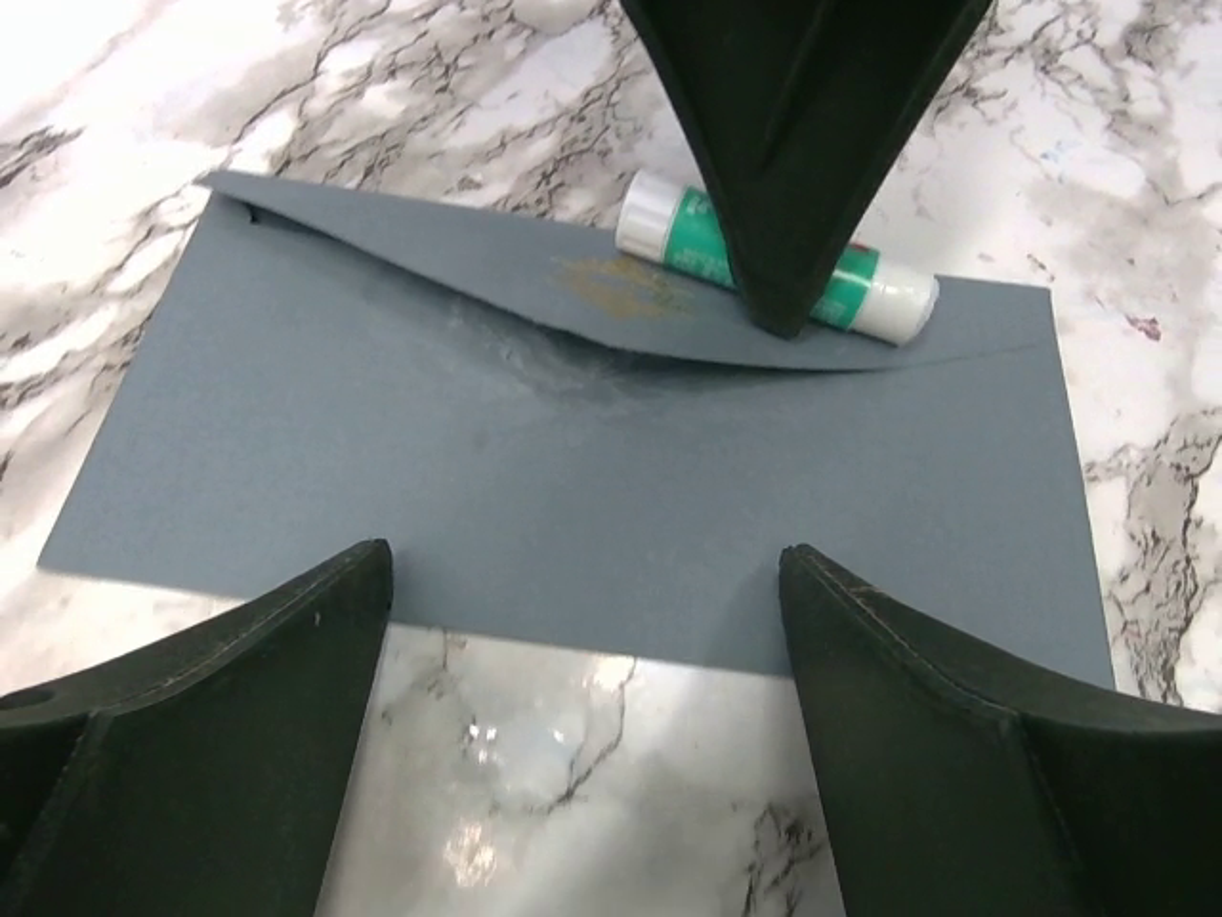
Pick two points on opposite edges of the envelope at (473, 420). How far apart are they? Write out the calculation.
Real size ~ 22.2 cm
Endpoints: (129, 371), (1085, 508)
Size in pixels = sqrt((1085 - 129)**2 + (508 - 371)**2) = 966 px
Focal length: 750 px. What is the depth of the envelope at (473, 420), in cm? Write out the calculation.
Depth = focal length * real size / size in pixels = 750 * 22.2 / 966 = 17.2 cm
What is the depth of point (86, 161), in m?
0.21
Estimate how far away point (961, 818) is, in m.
0.07
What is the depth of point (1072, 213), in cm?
20.8
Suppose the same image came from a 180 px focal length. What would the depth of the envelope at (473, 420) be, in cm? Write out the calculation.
Depth = focal length * real size / size in pixels = 180 * 22.2 / 966 = 4.1 cm
